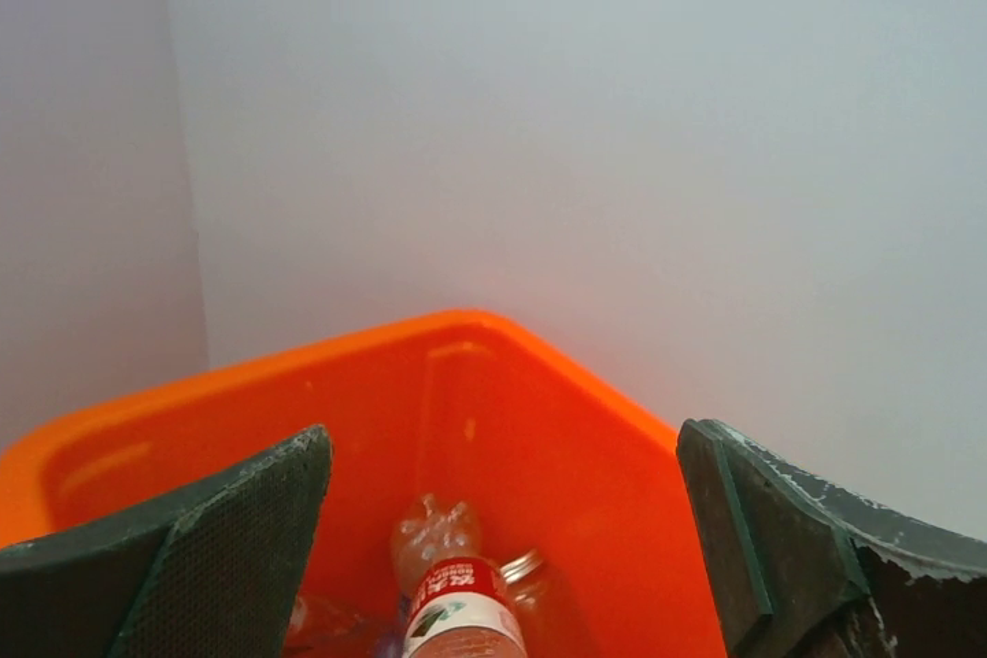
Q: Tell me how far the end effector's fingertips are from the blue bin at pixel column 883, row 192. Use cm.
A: not found
Q: How deep is the red-labelled bottle relative to the fingertips, in the gripper's pointing direction, in cm?
A: about 1.1 cm
Q: Give a pixel on the bin, and its distance along the optical axis in cm.
A: column 562, row 439, 39.7 cm
